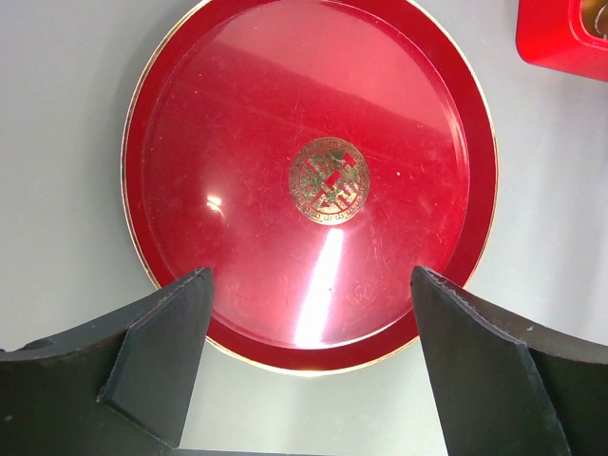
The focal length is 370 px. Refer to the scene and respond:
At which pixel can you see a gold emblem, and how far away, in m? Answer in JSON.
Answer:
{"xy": [330, 180], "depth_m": 0.300}

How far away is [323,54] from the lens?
29.1 cm

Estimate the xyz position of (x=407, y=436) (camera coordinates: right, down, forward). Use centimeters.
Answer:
(9.4, 20.0, 35.4)

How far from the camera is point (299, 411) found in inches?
12.41

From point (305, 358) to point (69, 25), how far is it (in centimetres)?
28.8

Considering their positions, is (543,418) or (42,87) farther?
(42,87)

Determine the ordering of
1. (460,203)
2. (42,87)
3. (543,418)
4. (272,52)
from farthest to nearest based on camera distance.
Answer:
(460,203) > (272,52) > (42,87) > (543,418)

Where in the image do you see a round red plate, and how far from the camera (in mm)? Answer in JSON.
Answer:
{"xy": [191, 142], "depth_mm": 266}

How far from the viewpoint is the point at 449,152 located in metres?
0.336

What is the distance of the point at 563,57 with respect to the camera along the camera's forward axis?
34.0 cm

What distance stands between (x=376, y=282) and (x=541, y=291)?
0.667ft

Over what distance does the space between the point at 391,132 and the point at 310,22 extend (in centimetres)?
10.9

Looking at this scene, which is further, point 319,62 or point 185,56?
point 319,62

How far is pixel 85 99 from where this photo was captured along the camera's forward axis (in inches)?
9.66

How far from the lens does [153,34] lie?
10.05 inches

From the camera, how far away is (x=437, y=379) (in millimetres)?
117

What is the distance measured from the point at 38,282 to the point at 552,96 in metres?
0.481

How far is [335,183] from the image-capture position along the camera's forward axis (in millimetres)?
303

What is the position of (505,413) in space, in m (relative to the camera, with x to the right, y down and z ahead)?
(0.040, 0.038, 0.075)
